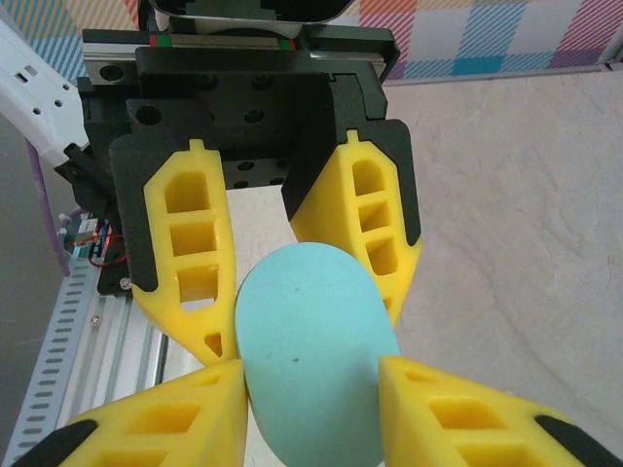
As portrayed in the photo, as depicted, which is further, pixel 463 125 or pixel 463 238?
pixel 463 125

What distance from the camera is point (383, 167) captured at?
0.374ft

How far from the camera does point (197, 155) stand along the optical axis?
9.5 cm

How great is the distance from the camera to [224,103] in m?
0.112

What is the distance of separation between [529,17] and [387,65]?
650 millimetres

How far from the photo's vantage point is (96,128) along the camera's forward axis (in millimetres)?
110

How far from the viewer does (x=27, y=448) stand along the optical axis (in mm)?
351

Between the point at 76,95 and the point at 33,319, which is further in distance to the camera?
the point at 33,319

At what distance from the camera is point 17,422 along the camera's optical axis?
14.28 inches

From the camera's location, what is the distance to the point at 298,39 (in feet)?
0.376

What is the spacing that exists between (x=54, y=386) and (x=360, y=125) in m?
0.422

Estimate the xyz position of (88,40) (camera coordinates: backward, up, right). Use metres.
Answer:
(-0.100, 0.051, -0.058)

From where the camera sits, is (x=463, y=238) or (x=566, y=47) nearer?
(x=463, y=238)

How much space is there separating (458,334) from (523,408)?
1.159ft

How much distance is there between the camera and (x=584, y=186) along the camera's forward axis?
48.5cm

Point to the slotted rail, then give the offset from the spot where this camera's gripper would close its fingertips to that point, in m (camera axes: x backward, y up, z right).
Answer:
(68,359), offset (-0.301, -0.095, -0.249)

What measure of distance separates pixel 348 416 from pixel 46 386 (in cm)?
41.3

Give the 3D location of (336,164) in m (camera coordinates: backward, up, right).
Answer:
(-0.112, 0.021, 0.009)
